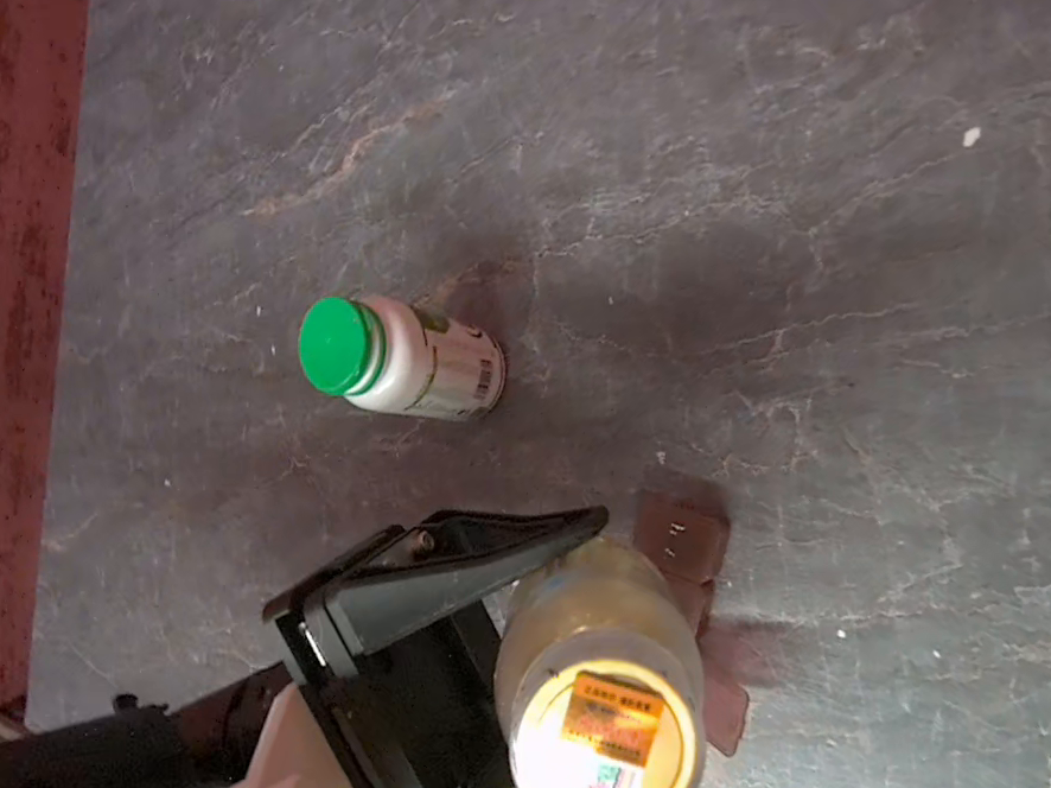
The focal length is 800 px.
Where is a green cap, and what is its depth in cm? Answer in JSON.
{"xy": [339, 338], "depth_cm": 35.3}
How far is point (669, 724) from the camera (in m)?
0.16
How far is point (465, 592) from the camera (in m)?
0.23
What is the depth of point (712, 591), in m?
0.38
